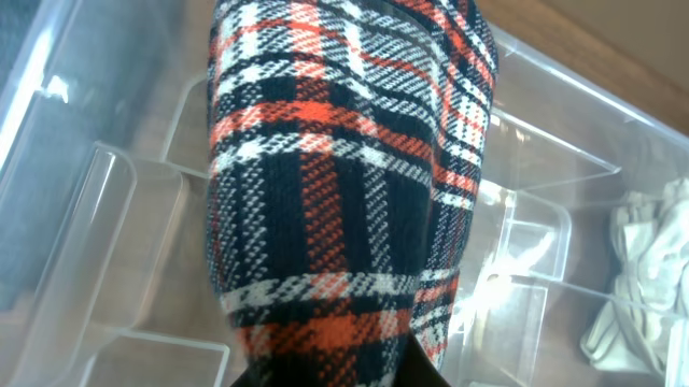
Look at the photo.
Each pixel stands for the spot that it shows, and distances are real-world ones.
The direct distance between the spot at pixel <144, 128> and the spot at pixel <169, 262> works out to 3.5 in.
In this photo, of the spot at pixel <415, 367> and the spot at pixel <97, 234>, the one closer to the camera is the spot at pixel <415, 367>.
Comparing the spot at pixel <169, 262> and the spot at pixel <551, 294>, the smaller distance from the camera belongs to the spot at pixel <169, 262>.
